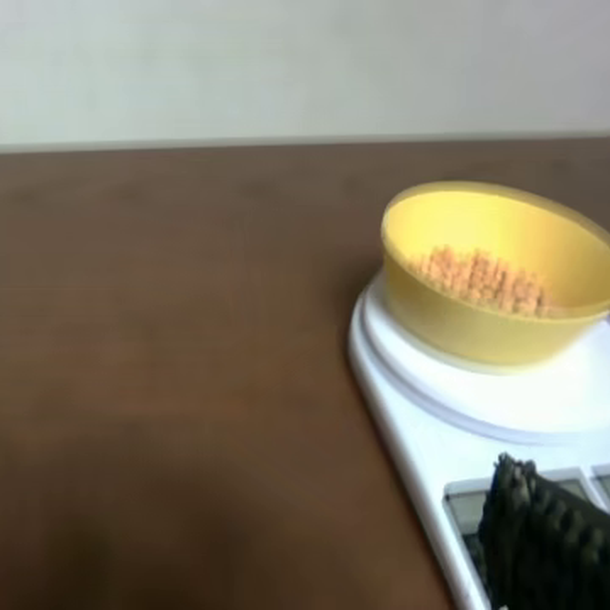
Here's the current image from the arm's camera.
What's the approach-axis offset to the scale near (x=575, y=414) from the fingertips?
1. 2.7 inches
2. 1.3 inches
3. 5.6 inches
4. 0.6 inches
3. 5.6 inches
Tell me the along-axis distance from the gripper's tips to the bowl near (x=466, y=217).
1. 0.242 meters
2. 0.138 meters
1. 0.242 meters
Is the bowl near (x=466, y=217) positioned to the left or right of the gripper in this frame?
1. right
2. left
1. right
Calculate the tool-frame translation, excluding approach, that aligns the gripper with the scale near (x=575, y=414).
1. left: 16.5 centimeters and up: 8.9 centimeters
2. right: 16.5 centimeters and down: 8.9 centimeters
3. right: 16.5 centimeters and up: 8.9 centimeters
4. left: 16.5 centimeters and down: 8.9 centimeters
2. right: 16.5 centimeters and down: 8.9 centimeters
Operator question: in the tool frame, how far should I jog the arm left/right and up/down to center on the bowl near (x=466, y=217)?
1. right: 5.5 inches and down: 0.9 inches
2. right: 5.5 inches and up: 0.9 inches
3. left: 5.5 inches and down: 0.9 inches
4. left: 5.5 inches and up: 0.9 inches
1. right: 5.5 inches and down: 0.9 inches
